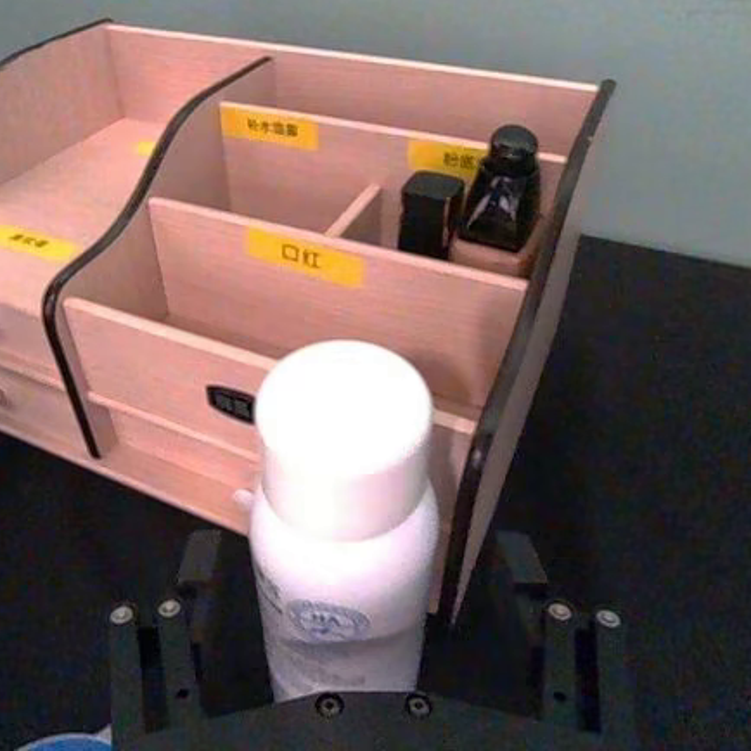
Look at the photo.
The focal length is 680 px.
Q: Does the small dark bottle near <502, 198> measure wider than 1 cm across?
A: yes
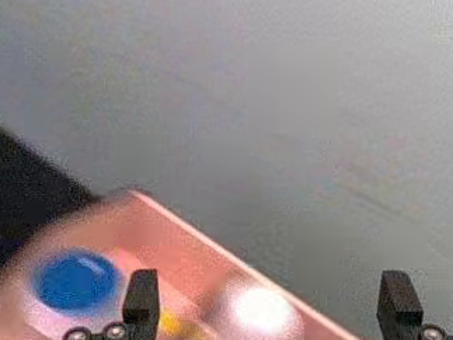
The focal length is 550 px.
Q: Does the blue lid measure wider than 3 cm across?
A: yes
